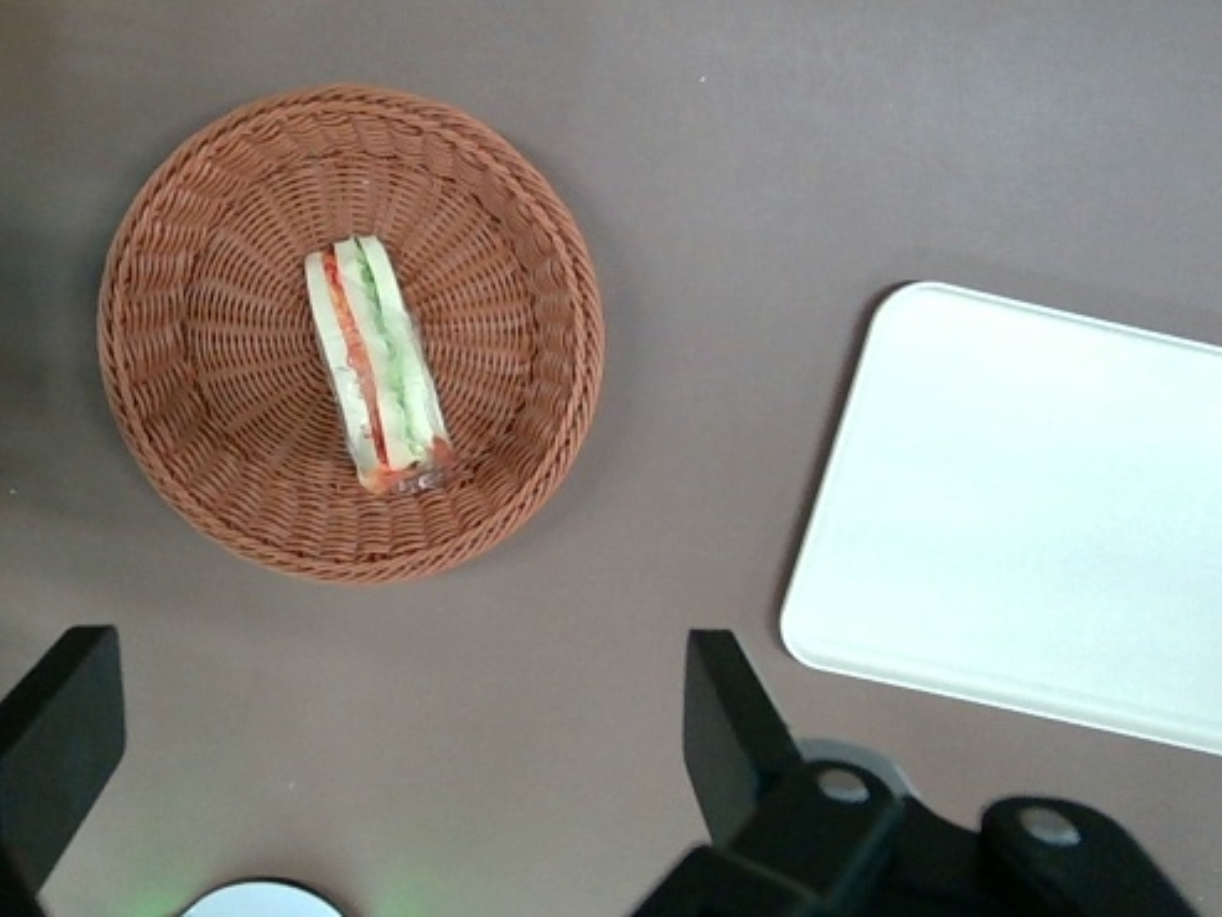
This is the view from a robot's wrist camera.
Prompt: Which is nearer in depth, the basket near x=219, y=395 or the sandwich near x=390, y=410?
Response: It looks like the sandwich is nearer.

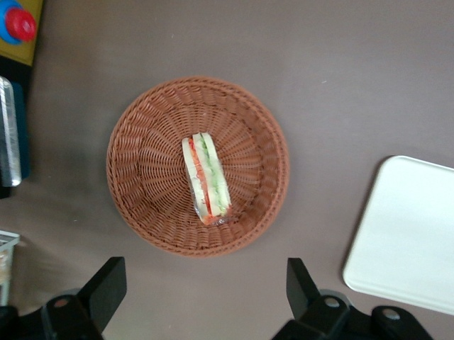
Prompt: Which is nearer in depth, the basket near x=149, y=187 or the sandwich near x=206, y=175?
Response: It looks like the sandwich is nearer.

